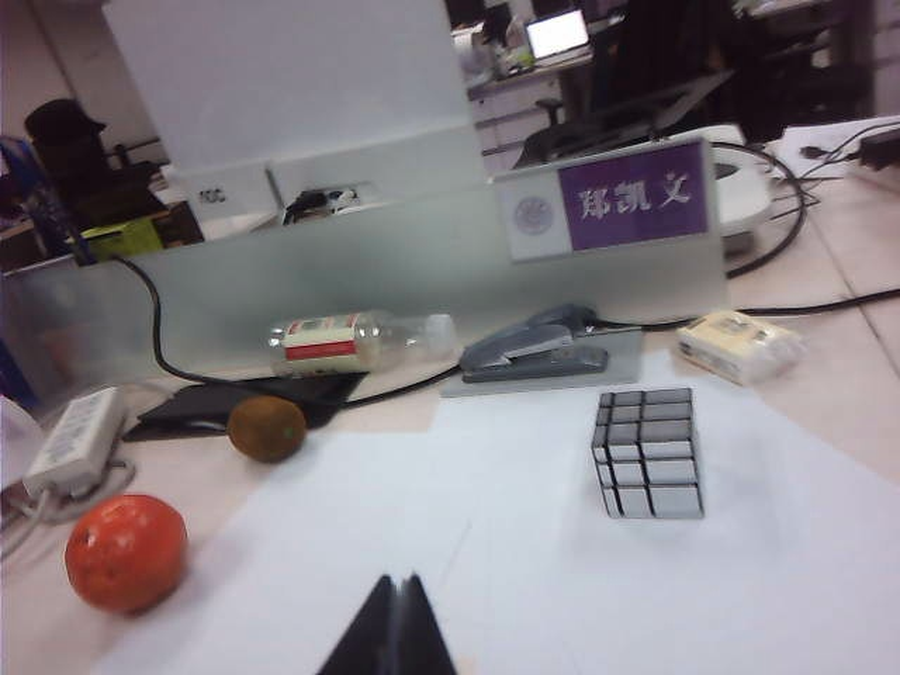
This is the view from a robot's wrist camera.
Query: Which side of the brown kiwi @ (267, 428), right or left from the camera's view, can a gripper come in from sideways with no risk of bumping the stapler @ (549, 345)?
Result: Left.
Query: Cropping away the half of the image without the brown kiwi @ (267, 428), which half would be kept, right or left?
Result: Left.
